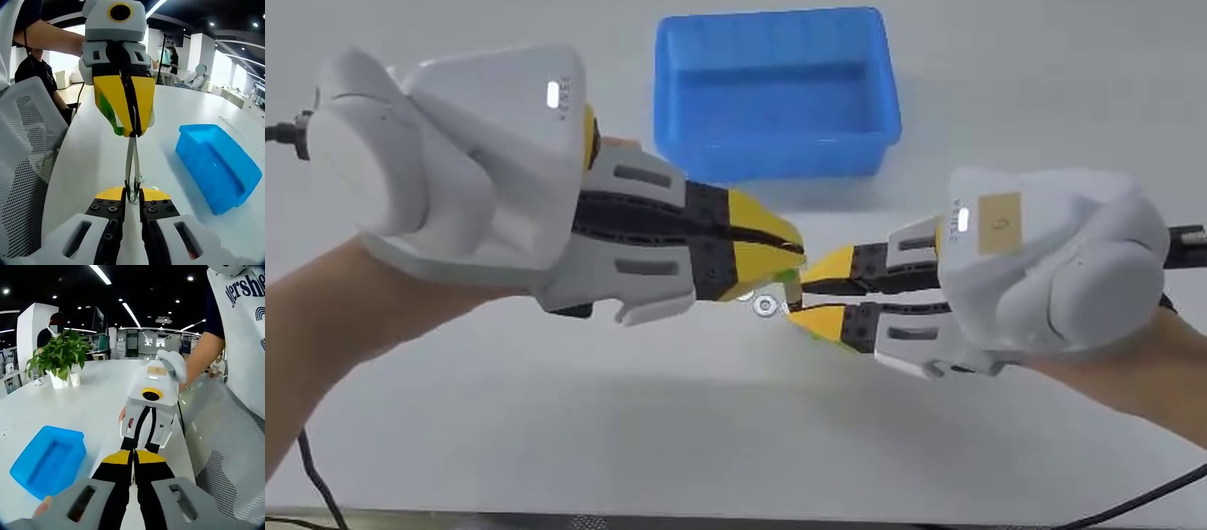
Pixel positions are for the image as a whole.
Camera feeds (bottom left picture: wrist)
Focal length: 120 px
the spot at pixel column 163, row 428 distance from lens ... 181mm
depth reading for the spot at pixel column 134, row 355 ... 5265mm
viewer distance to the spot at pixel column 130, row 349 ... 5181mm
Euclidean distance the spot at pixel column 130, row 349 to the spot at pixel column 134, row 355 ... 385mm
distance from the spot at pixel column 118, row 299 to the spot at pixel column 83, row 464 ... 4287mm
depth of the spot at pixel column 87, row 443 ... 261mm
the spot at pixel column 200, row 415–the spot at pixel column 163, row 428 distance ... 175mm
z offset the spot at pixel column 200, row 415 from the spot at pixel column 83, row 464 ... 83mm
